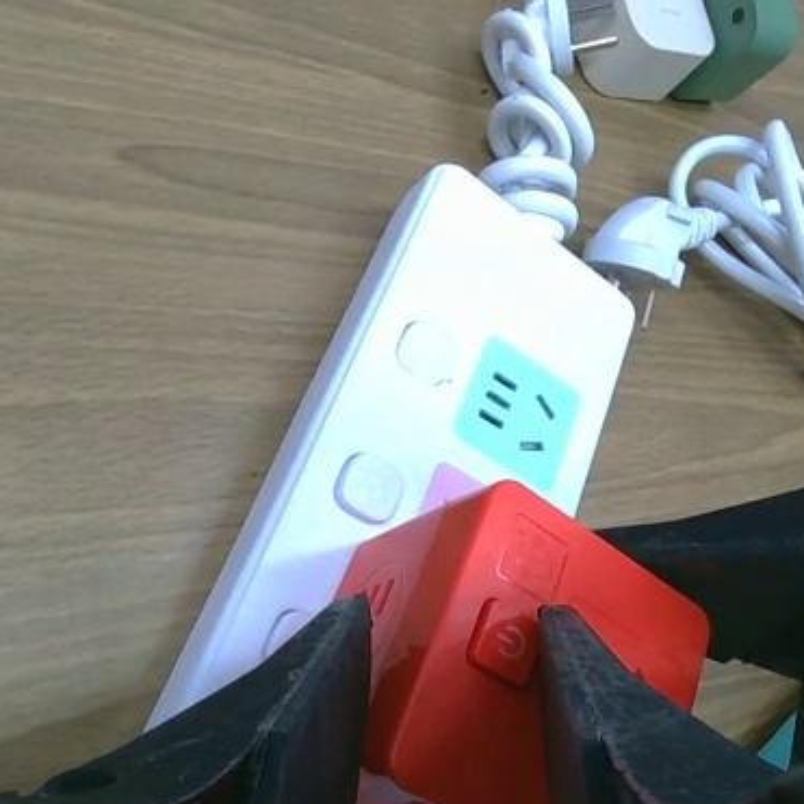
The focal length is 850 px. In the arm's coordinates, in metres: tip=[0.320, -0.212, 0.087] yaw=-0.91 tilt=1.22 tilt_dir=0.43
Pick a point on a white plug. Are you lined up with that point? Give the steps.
White plug: pixel (662, 33)
Going straight down, the gripper lands at: (454, 620)
Gap right in the picture ≈ 0.113 m
Gap up in the picture ≈ 0.230 m
Picture right, in the arm's axes = (cos(yaw), sin(yaw)) = (cos(-0.91), sin(-0.91)) = (0.614, -0.790)
Picture up, in the arm's axes = (-sin(yaw), cos(yaw)) = (0.790, 0.614)
Move = gap right * picture right + gap up * picture up = 0.113 * (0.614, -0.790) + 0.230 * (0.790, 0.614) = (0.251, 0.052) m
Target = tip + move = (0.320, -0.212) + (0.251, 0.052) = (0.571, -0.160) m
Length of the move = sqrt(0.251^2 + 0.052^2) = 0.256 m
Lined up (within 0.02 m)? 0.256 >= 0.02, so no
